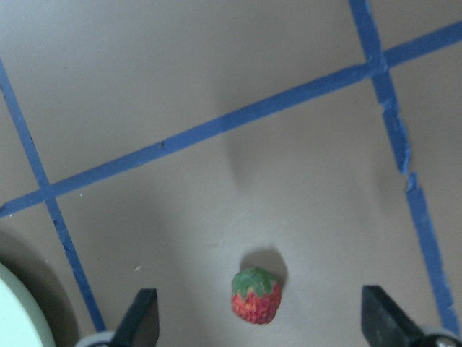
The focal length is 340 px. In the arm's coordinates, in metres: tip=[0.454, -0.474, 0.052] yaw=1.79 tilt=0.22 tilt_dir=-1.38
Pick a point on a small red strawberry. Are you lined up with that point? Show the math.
Small red strawberry: pixel (257, 293)
Spot straight below the gripper: (270, 257)
Error right in the picture ≈ -0.007 m
Error up in the picture ≈ -0.017 m
Picture right, in the arm's axes = (cos(yaw), sin(yaw)) = (cos(1.79), sin(1.79)) = (-0.217, 0.976)
Picture up, in the arm's axes = (-sin(yaw), cos(yaw)) = (-0.976, -0.217)
Move = error right · picture right + error up · picture up = -0.007 · (-0.217, 0.976) + (-0.017) · (-0.976, -0.217) = (0.018, -0.003) m
Target = tip + move = (0.454, -0.474) + (0.018, -0.003) = (0.472, -0.477) m
Length of the move = √(0.018² + (-0.003)²) = 0.018 m
Lined up (within 0.02 m)? 0.018 < 0.02, so yes
